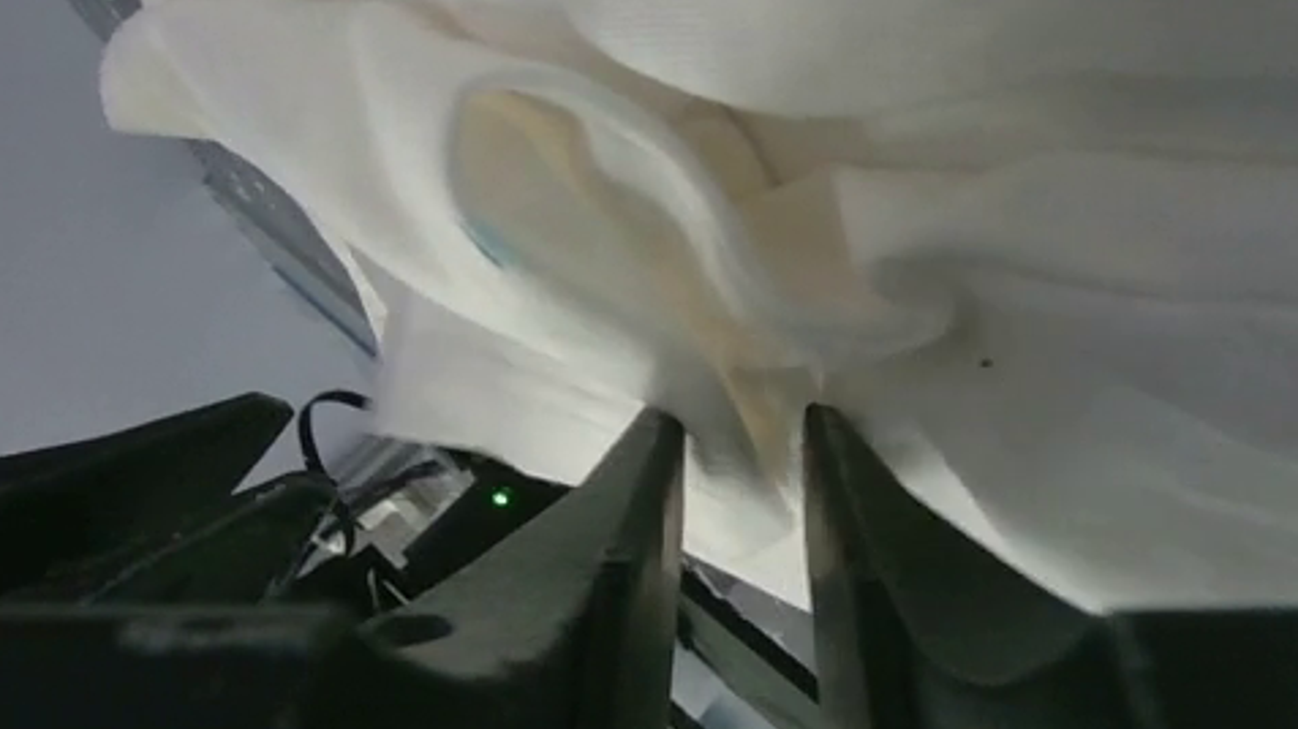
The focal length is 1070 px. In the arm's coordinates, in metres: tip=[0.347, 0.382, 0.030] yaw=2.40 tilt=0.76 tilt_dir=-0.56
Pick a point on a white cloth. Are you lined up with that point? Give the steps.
White cloth: pixel (1043, 44)
Where the gripper would land if it went straight down: (741, 419)
Gap right in the image ~ 0.021 m
Gap up in the image ~ 0.076 m
Image right, in the arm's axes = (cos(yaw), sin(yaw)) = (cos(2.40), sin(2.40)) = (-0.737, 0.675)
Image up, in the arm's axes = (-sin(yaw), cos(yaw)) = (-0.675, -0.737)
Move = gap right * image right + gap up * image up = 0.021 * (-0.737, 0.675) + 0.076 * (-0.675, -0.737) = (-0.067, -0.042) m
Goal = tip + move = (0.347, 0.382) + (-0.067, -0.042) = (0.280, 0.340) m
Distance to move = sqrt((-0.067)**2 + (-0.042)**2) = 0.079 m
Lined up (within 0.02 m)? 0.079 >= 0.02, so no
